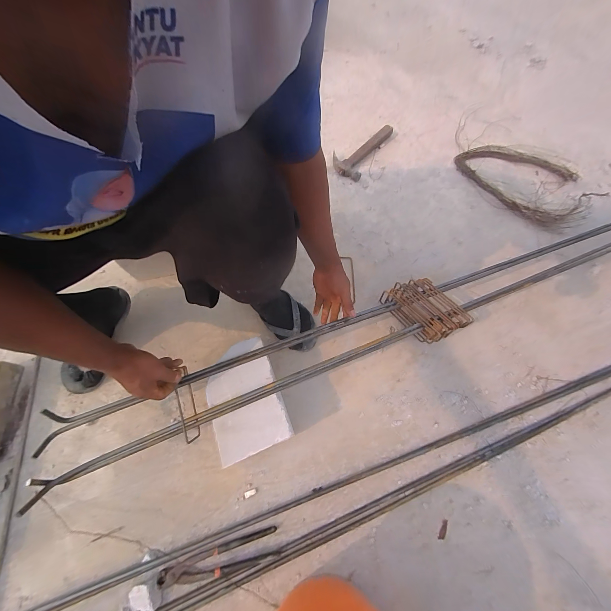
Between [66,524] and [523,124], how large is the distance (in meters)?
1.952

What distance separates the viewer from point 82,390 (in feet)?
2.037

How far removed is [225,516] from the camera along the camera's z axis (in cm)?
55.1

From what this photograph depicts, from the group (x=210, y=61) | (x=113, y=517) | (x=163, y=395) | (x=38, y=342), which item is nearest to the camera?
(x=210, y=61)

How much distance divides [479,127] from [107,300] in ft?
4.659

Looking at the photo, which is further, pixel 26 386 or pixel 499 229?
pixel 499 229

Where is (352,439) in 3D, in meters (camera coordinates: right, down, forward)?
(0.110, 0.315, 0.616)

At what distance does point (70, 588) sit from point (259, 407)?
0.505 meters

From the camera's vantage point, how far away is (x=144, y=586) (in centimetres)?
49.7

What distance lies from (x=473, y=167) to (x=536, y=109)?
2.041 feet

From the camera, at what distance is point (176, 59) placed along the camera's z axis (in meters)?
0.191

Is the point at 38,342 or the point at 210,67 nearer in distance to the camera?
the point at 210,67

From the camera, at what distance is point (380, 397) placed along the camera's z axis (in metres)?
0.651

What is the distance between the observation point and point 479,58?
1259 millimetres

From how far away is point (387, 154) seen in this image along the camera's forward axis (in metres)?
0.968

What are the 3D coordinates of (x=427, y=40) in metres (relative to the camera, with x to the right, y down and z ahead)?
(0.629, -1.368, 1.348)

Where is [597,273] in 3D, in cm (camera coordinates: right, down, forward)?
(88.6, -9.6, 79.3)

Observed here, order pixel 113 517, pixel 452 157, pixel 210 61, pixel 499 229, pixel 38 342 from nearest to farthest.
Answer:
1. pixel 210 61
2. pixel 38 342
3. pixel 113 517
4. pixel 499 229
5. pixel 452 157

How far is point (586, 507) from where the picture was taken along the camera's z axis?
2.089 ft

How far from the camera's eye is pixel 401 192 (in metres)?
0.913

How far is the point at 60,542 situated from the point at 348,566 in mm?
584

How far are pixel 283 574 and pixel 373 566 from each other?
182mm
